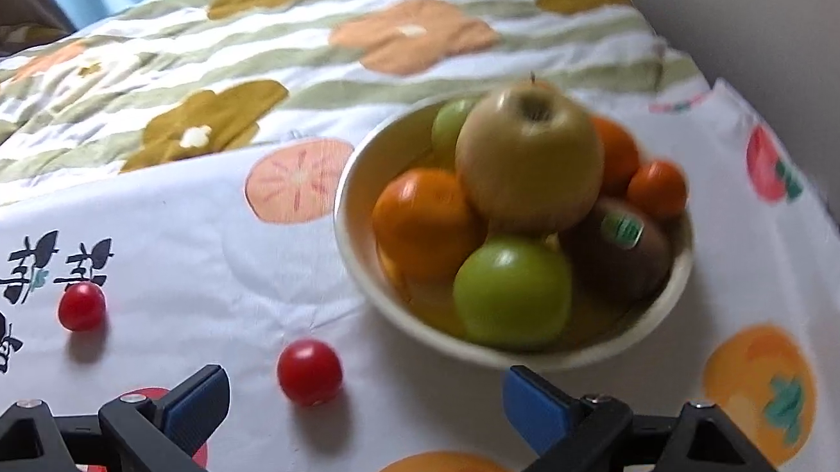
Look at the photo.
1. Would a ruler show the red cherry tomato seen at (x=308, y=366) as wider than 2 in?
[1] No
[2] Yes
[1]
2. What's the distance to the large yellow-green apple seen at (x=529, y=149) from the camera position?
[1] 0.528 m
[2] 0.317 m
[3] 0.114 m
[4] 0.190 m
[4]
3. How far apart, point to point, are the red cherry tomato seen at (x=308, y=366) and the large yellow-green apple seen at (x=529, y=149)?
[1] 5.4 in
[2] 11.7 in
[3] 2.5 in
[1]
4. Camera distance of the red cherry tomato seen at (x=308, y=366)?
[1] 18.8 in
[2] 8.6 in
[2]
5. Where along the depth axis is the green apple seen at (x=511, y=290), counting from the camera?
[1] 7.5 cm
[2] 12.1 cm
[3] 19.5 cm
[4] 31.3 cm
[3]
